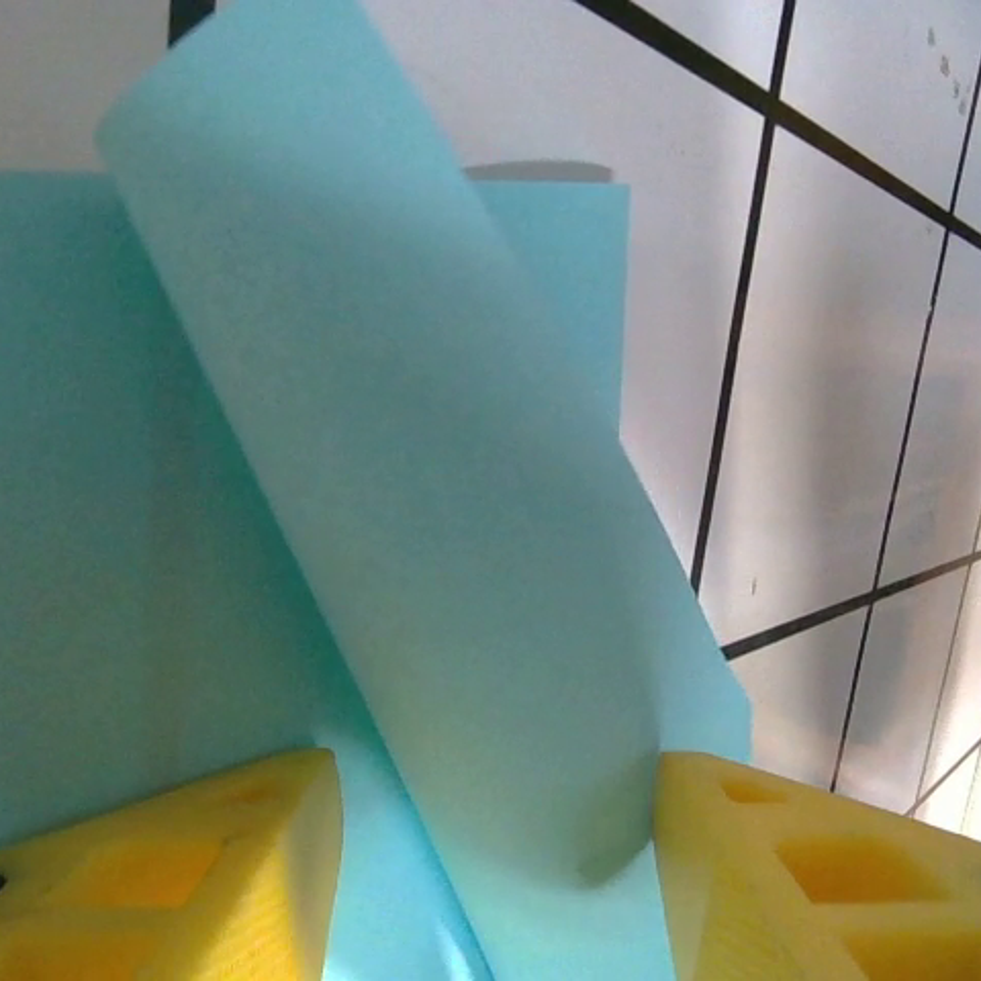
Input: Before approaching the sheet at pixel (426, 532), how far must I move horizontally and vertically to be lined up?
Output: Before approaching the sheet at pixel (426, 532), the arm must first move 0.3in left and 1.4in up.
